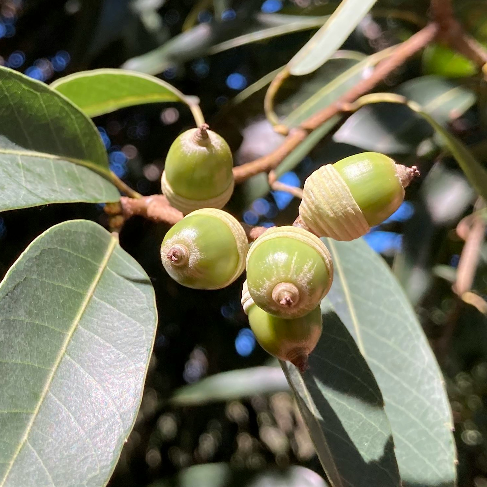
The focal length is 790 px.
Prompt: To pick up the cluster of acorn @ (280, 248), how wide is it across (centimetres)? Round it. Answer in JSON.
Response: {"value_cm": 3}

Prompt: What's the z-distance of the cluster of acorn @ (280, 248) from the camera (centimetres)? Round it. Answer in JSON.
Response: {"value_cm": 11}

